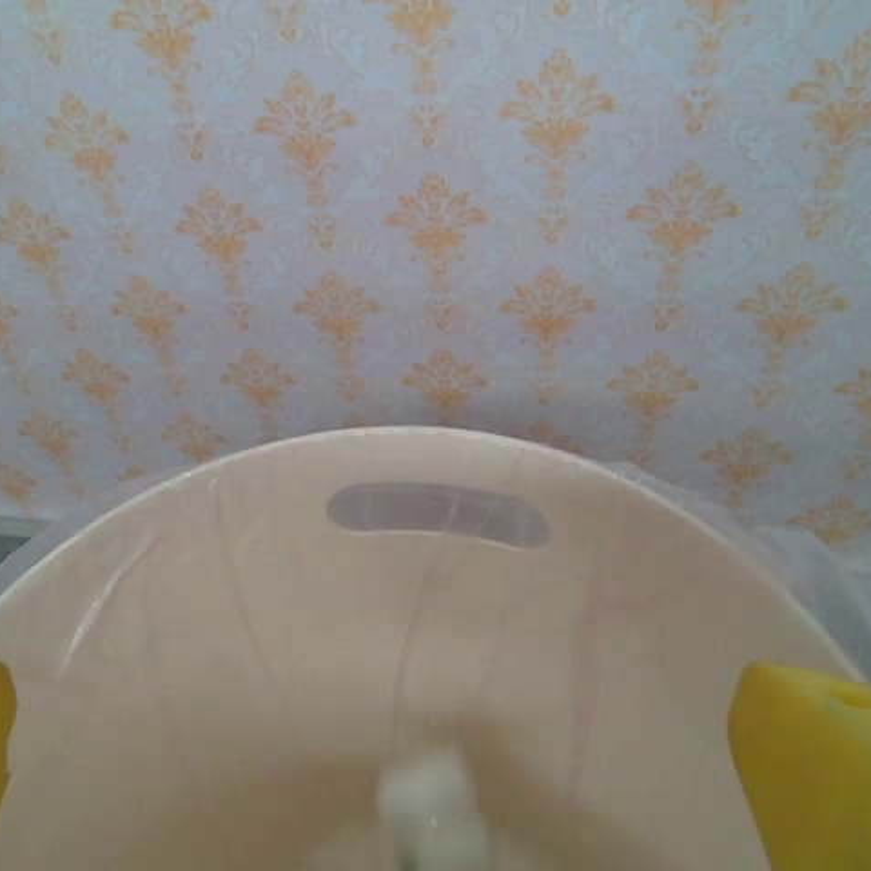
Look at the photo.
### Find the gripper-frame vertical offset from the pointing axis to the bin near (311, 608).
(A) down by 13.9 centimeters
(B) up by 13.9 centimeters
A

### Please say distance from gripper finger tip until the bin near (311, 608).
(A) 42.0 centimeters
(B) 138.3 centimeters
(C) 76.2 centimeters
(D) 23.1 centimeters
D

